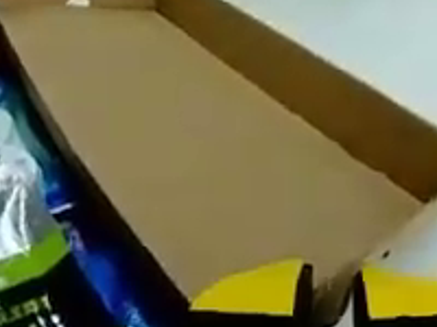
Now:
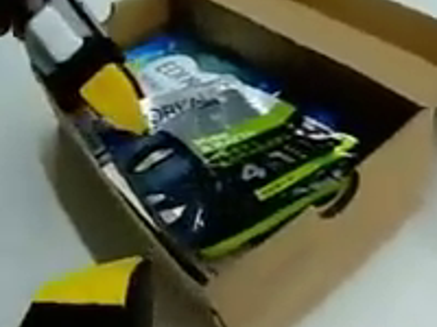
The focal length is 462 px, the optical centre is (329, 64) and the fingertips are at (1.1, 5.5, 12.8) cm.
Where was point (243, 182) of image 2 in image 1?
out of view
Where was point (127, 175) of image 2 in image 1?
out of view
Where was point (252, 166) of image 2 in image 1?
out of view
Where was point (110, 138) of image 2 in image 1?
out of view
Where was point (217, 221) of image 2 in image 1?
out of view
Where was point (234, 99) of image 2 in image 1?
[5, 211]
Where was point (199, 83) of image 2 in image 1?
out of view
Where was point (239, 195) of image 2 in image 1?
out of view
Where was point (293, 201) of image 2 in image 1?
out of view
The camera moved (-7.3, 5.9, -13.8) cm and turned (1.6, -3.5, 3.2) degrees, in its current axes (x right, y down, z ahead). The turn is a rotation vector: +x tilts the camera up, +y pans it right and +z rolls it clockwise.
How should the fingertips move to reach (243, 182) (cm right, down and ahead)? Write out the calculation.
Same point in image 1: out of view, so can't triangulate
Depth ≈ 23.2 cm
Right of the camera ≈ -4.5 cm
Down from the camera ≈ 6.2 cm
From the fingertips = (right, down, depth) − fingertips = (-4.5, 6.2, 23.2) − (1.1, 5.5, 12.8) = (-5.6, 0.7, 10.4) cm
Is that point where the fingertips would close? no
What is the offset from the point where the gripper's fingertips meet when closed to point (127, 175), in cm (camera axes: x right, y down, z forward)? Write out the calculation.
Same point in image 1: out of view, so can't triangulate
Depth ≈ 23.8 cm
Right of the camera ≈ -11.4 cm
Down from the camera ≈ 6.3 cm
From the fingertips = (right, down, depth) − fingertips = (-11.4, 6.3, 23.8) − (1.1, 5.5, 12.8) = (-12.5, 0.8, 11.0) cm
Is that point where the fingertips would close? no
